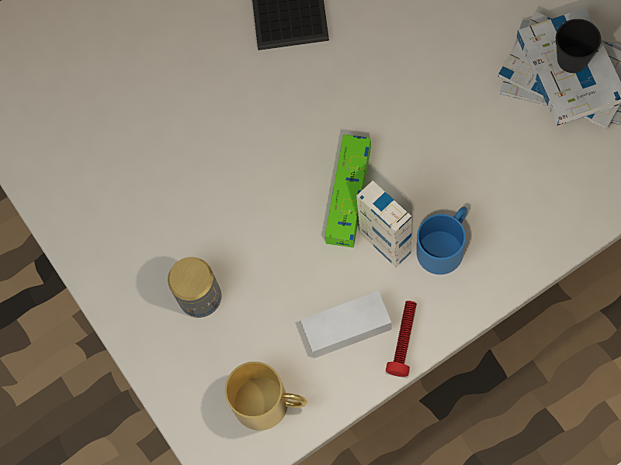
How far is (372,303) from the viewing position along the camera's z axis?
2.053 metres

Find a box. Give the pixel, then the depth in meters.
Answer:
(348, 191), 2.128 meters

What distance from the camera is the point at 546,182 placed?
215.1 cm

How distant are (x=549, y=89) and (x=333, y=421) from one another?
2.233 feet

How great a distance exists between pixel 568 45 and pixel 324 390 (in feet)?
2.407

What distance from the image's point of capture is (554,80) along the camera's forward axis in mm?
2164

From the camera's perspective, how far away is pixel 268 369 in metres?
1.990

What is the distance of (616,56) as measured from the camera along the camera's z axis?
7.209 ft

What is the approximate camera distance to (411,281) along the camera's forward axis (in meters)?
2.108

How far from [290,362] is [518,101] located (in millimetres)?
613

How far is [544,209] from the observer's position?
7.003 ft

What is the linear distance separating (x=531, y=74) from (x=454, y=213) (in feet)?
0.947

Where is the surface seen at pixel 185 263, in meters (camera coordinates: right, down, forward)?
(-0.202, 0.051, 2.030)

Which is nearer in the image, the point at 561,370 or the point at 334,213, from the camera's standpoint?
the point at 334,213

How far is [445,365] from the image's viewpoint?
2.768 metres

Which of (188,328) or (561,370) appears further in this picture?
(561,370)

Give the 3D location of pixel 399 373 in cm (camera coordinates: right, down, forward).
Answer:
(14.4, 23.0, 203.3)

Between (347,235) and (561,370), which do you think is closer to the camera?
(347,235)

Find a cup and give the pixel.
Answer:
[576,44]
